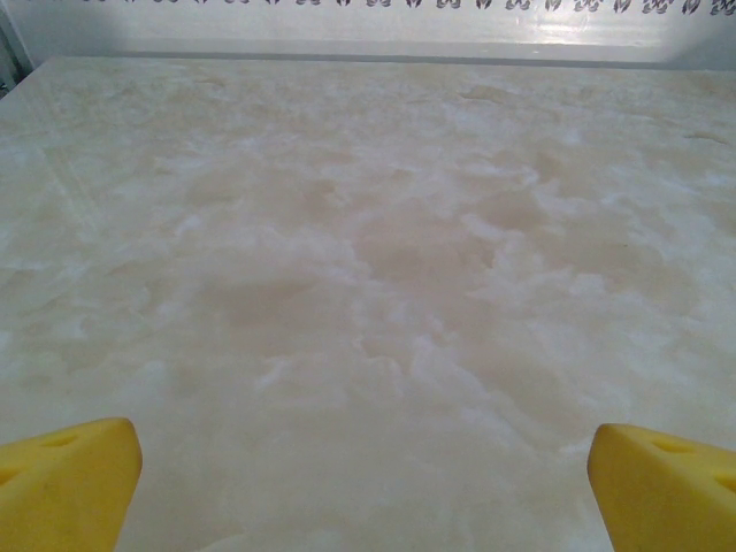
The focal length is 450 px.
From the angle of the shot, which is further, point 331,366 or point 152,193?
point 152,193

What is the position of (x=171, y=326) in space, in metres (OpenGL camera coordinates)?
(-0.082, -0.020, -0.197)

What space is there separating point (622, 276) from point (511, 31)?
28.0 centimetres

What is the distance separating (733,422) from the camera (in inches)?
6.73

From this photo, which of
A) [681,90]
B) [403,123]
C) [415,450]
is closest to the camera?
[415,450]

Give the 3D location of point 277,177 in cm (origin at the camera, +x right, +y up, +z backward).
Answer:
(-5.0, 6.1, -27.3)

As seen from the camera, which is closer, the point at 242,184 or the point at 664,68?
the point at 242,184

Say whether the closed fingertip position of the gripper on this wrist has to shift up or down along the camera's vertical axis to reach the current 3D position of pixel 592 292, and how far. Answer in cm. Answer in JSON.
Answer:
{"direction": "up", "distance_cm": 2.8}

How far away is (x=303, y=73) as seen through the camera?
372 millimetres

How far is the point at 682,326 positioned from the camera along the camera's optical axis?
20.2 centimetres

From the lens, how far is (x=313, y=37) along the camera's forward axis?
1.305ft

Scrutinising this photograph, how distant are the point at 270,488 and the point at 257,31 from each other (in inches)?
15.02

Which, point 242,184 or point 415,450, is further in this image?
point 242,184

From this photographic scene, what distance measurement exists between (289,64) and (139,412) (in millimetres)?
316

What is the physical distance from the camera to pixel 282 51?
40.5 centimetres

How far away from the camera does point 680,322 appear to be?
0.668ft

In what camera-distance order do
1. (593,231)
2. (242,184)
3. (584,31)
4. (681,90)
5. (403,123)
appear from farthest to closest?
(584,31) → (681,90) → (403,123) → (242,184) → (593,231)

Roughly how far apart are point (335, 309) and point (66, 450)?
13.6 cm

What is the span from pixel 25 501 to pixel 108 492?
0.071 feet

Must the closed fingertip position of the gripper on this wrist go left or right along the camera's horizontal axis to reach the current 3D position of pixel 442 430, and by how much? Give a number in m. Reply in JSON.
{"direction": "right", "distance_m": 0.029}

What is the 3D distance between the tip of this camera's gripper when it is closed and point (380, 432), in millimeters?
76

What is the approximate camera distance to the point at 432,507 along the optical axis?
14.9 centimetres

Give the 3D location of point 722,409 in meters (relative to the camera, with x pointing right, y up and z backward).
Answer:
(0.141, -0.051, -0.174)

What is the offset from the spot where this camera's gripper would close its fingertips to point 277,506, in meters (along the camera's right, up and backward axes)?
(-0.028, -0.040, -0.054)

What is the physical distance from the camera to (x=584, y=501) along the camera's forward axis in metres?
0.151

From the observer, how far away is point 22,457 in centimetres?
7.3

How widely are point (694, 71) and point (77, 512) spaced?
51.5cm
